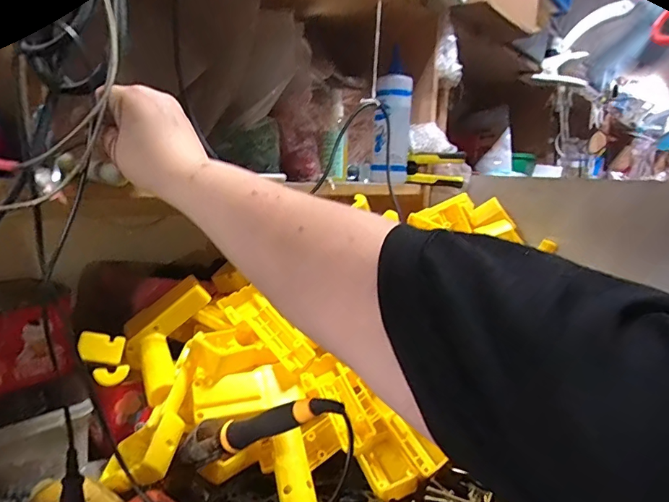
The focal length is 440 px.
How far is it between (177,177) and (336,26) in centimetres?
54.4

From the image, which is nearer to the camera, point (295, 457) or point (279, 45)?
point (295, 457)

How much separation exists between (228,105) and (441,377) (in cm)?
47.4

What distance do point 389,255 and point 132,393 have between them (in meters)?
0.39

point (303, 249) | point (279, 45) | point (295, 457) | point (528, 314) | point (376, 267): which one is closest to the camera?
point (528, 314)

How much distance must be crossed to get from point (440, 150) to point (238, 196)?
0.57 meters

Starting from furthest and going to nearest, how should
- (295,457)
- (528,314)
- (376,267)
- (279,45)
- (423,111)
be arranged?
(423,111) → (279,45) → (295,457) → (376,267) → (528,314)

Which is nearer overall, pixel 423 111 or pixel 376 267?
pixel 376 267

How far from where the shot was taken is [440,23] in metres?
0.73

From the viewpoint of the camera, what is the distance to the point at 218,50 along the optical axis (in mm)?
540

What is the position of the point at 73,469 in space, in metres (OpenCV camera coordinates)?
(-0.205, 0.171, 0.344)

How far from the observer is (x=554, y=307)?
0.630 feet

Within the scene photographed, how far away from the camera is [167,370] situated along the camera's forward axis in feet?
1.48

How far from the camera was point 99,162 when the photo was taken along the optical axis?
36.6cm

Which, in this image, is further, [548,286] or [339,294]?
[339,294]

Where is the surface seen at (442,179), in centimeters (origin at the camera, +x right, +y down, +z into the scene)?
(18.4, -12.3, 74.6)

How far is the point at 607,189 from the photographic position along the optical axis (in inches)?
24.56

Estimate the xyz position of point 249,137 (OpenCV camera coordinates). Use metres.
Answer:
(-0.113, -0.151, 0.583)

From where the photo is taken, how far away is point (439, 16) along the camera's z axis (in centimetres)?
72.1

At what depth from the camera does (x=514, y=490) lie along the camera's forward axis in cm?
19.1

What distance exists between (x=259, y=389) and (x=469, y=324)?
0.30 m

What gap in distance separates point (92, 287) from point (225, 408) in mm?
285

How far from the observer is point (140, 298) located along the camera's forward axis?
0.55 meters
